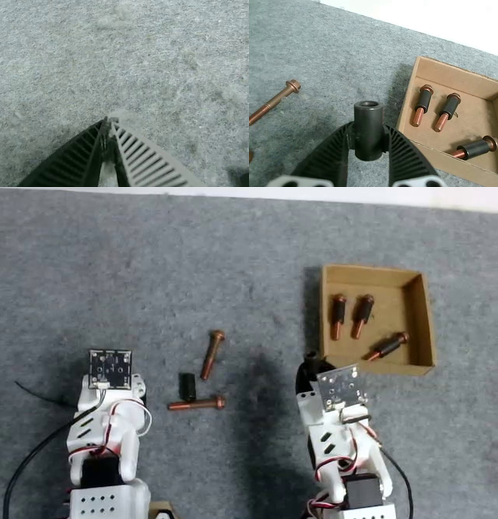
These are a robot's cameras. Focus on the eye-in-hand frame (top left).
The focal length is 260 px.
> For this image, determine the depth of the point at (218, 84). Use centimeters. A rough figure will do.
22 cm
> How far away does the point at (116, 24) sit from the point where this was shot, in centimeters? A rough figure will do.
29 cm
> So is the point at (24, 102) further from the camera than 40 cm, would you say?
no
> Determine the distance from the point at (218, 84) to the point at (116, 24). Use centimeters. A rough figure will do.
13 cm
